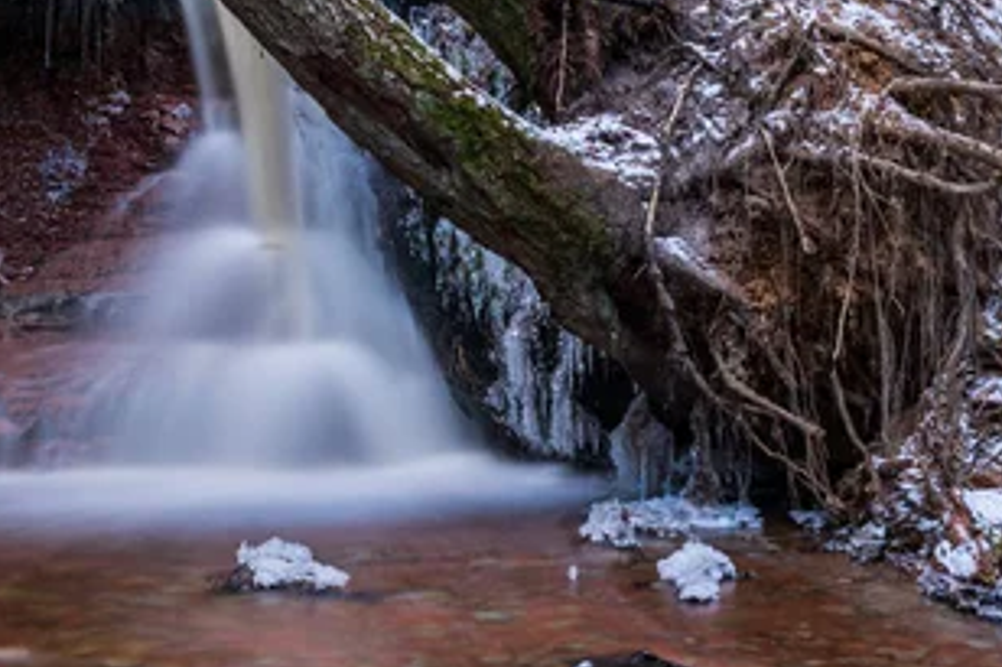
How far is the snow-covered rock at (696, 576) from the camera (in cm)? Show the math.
Edges: (656, 572), (737, 572)
True size ≈ 26.5 cm
Size in pixels = 737 − 656 = 81 px
Focal length ≈ 1410 px
Distance from the camera = focal length × true size ÷ size in pixels = 1410 × 26.5 ÷ 81 = 461.3 cm
